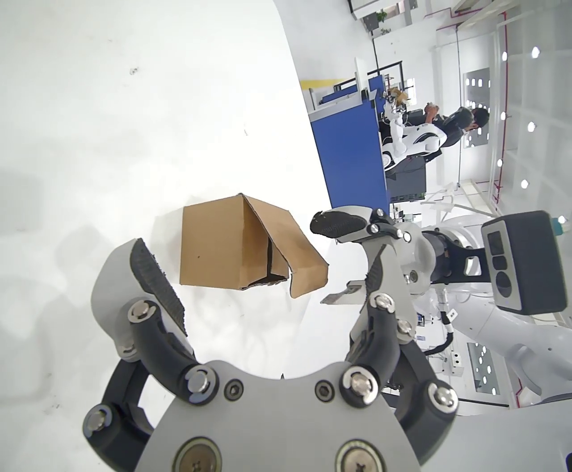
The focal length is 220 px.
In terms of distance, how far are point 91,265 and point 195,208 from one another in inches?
3.73

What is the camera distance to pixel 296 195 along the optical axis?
45.4 centimetres

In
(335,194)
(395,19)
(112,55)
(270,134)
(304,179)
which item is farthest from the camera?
(395,19)

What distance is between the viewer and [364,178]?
42.69 inches

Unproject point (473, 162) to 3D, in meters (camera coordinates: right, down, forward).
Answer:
(4.485, -1.819, 4.656)

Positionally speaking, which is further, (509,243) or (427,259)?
(427,259)

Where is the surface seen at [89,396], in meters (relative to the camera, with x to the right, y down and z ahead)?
(-0.137, 0.111, 0.141)

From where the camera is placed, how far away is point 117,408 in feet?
0.209

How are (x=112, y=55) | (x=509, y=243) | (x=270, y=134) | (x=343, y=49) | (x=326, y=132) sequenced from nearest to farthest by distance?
1. (x=509, y=243)
2. (x=112, y=55)
3. (x=270, y=134)
4. (x=326, y=132)
5. (x=343, y=49)

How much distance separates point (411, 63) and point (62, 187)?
21.922 feet

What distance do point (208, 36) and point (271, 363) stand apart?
47.4 cm

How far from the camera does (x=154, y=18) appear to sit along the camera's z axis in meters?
0.195

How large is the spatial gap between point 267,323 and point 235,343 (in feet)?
0.247

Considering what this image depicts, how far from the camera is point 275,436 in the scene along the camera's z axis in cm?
5.0

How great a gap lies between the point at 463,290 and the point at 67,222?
0.378 metres

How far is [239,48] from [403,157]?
7.284 ft

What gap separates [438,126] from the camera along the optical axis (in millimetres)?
1938

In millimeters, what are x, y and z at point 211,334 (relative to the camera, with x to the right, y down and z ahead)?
(-77, 106, 243)

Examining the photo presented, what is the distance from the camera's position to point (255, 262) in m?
0.191

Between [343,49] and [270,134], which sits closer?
[270,134]

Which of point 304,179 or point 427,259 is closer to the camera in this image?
point 427,259

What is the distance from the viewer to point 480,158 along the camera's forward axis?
4553mm

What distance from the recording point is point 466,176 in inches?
189.98
